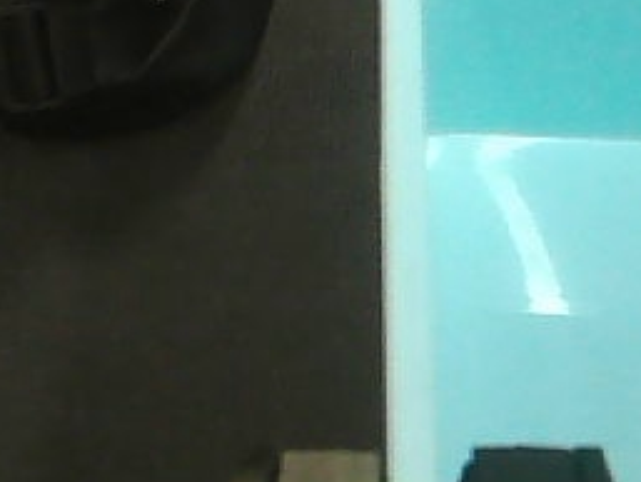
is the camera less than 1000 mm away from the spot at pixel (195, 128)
yes
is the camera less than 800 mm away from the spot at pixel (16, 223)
yes
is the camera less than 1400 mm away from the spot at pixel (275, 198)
yes
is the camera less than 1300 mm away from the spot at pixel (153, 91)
yes
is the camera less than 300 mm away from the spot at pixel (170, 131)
no
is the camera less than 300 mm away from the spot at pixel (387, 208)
yes
